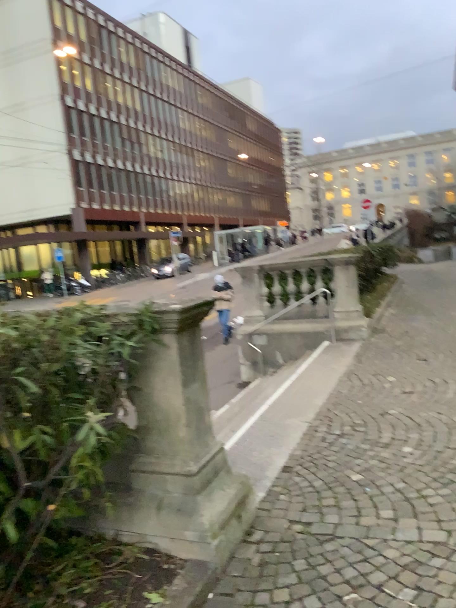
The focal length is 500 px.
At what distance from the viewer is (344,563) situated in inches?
103

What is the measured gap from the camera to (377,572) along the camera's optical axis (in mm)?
2486

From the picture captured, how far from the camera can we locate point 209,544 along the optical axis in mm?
2791

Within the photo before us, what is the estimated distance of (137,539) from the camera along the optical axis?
279 cm

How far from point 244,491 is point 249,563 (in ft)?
1.79

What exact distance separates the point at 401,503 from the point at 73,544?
1.98 metres

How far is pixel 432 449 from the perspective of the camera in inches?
155

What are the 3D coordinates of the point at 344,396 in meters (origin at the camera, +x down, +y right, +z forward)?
(0.98, 1.16, 4.98)

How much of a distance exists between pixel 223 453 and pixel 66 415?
1378mm

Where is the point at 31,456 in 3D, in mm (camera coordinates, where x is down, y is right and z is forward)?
(808, -998, 2559)

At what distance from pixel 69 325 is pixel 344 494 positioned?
2117 millimetres

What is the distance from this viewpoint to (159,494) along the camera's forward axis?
9.27ft

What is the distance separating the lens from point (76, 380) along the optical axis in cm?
266

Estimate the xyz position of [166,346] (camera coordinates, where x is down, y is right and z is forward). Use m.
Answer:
(0.28, -0.35, 2.86)

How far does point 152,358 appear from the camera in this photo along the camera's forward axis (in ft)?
9.37

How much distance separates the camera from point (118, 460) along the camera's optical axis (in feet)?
9.30

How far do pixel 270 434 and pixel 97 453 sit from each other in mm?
2187
